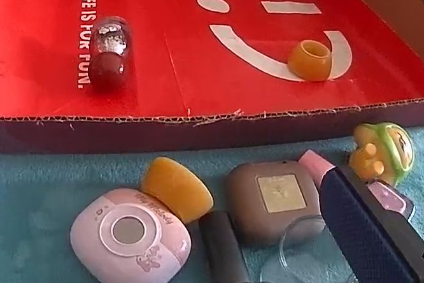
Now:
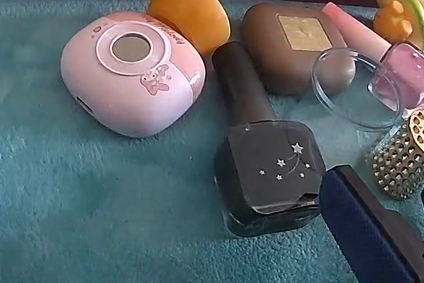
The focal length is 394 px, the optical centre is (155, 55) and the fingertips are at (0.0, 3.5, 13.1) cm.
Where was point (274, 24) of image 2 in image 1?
[253, 189]
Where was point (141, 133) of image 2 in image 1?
out of view
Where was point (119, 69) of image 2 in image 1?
[119, 250]
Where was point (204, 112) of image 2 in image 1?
[191, 271]
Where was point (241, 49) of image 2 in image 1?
[223, 216]
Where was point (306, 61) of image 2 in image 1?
[281, 222]
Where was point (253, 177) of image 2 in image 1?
out of view
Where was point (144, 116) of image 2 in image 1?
out of view
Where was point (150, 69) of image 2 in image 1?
[144, 251]
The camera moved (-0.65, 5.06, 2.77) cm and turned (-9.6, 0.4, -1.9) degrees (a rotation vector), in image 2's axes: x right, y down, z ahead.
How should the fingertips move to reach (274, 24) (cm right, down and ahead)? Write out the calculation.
In image 1: (253, 189)
Lens distortion: too large to triangulate
Estimated depth ≈ 17.0 cm
Right of the camera ≈ 5.3 cm
Down from the camera ≈ -1.4 cm
From the fingertips = (right, down, depth) - fingertips = (5.3, -1.4, 17.0) - (0.0, 3.5, 13.1) = (5.3, -4.9, 3.9) cm
Between the fingers? no
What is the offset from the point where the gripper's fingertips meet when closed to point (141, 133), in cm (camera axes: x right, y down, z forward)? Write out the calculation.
In image 1: out of view, so can't triangulate
Estimated depth ≈ 13.4 cm
Right of the camera = (x - centre x) × depth / focal length = (141 - 155) × 13.4 / 394 = -0.5 cm
Down from the camera = (y - centre y) × depth / focal length = (133 - 55) × 13.4 / 394 = 2.7 cm
From the fingertips = (right, down, depth) - fingertips = (-0.5, 2.7, 13.4) - (0.0, 3.5, 13.1) = (-0.5, -0.8, 0.3) cm
Between the fingers? maybe
